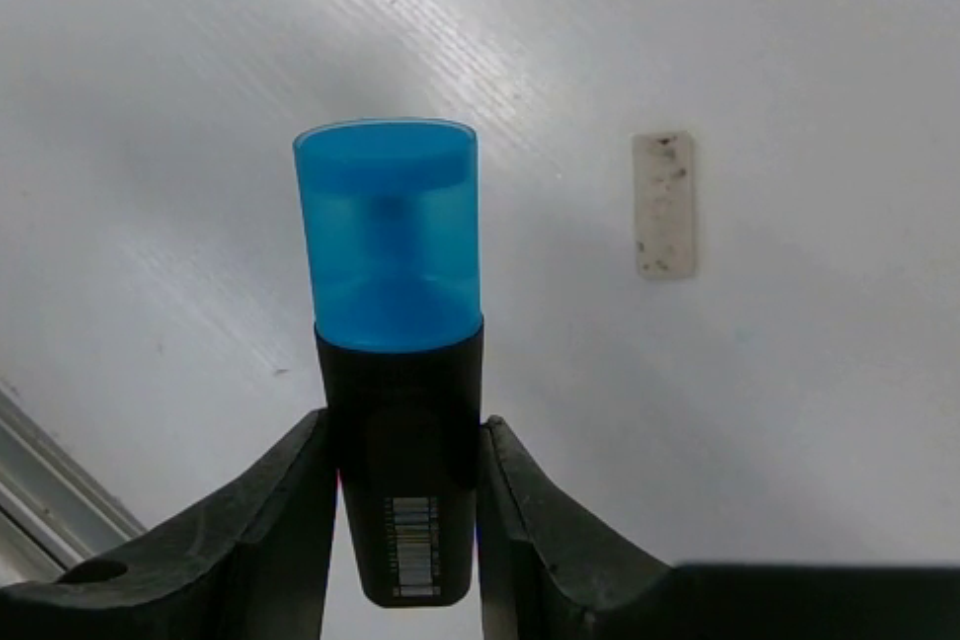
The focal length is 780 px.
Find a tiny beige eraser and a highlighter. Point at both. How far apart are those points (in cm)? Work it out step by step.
Tiny beige eraser: pixel (664, 204), depth ≈ 29.2 cm
Highlighter: pixel (388, 257), depth ≈ 11.3 cm
Difference across the image ≈ 10.0 cm
Depth difference = 29.2 − 11.3 = 17.9 cm
Distance = √(difference across the image² + depth difference²) = √(10.0² + 17.9²) = 20.5 cm
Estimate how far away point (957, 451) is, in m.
0.30
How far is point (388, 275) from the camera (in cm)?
11.4
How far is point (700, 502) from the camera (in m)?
0.32
